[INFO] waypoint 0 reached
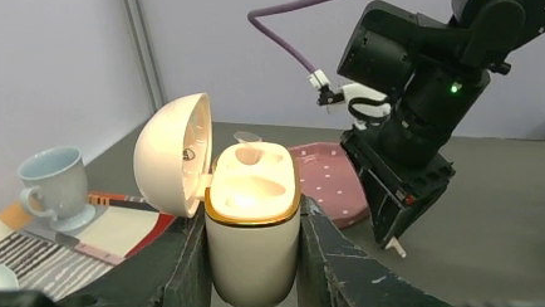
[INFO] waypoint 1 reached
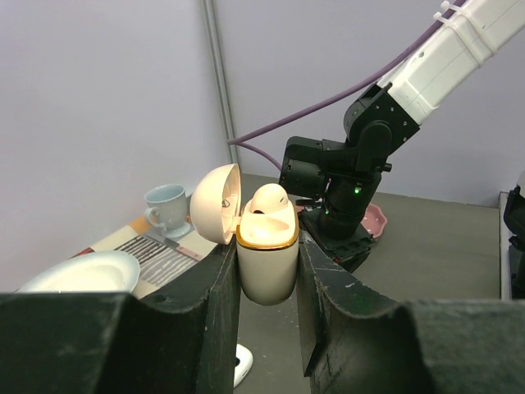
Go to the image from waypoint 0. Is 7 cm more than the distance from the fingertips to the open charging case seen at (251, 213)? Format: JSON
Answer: {"result": true}
